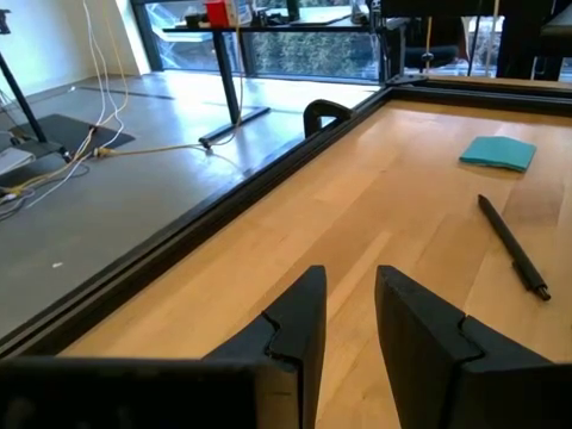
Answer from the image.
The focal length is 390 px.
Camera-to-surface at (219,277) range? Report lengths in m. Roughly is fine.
0.3
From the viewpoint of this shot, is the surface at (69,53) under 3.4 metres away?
no
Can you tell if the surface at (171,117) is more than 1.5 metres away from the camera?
yes
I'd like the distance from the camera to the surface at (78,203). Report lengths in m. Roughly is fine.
2.4
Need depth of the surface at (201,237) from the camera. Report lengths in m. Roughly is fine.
0.4
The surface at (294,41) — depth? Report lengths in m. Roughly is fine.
3.5
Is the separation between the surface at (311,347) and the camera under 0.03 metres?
no
